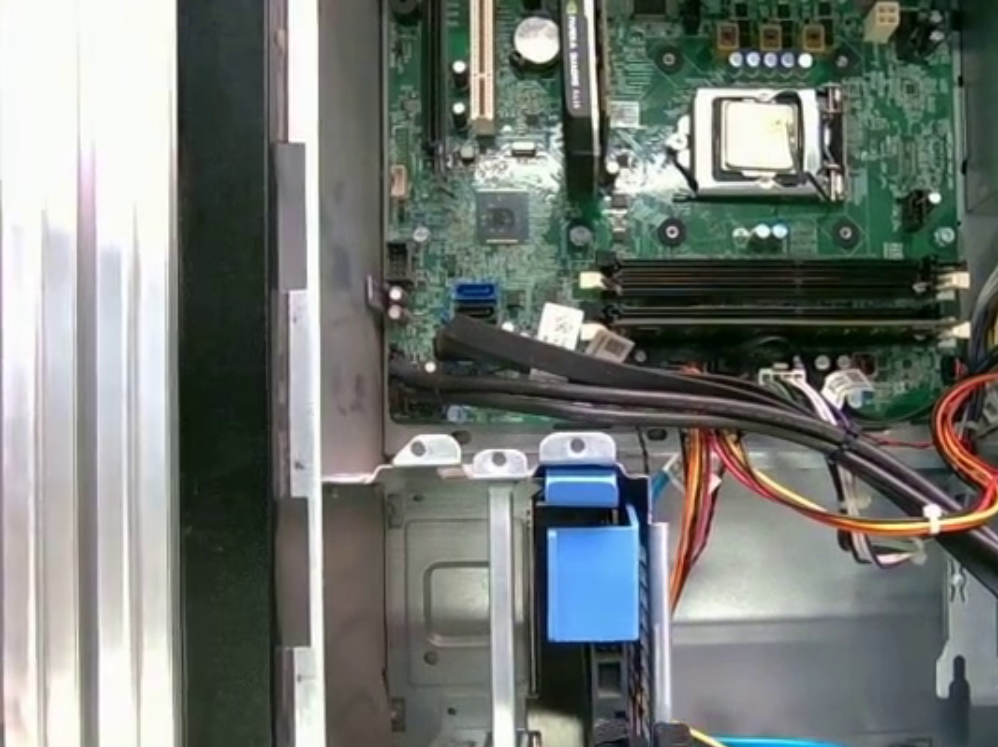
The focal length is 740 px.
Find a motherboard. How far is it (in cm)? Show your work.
Pixel: (708, 186)
Edge pixels: (388, 209), (957, 209)
Size in the image = 957 - 388 = 569 px
Real size ~ 24.3 cm
Distance from the camera = focal length * real size / size in the image = 740 * 24.3 / 569 = 31.6 cm
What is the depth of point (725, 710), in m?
0.325
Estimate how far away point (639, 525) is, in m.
0.183
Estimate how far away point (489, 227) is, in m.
0.308
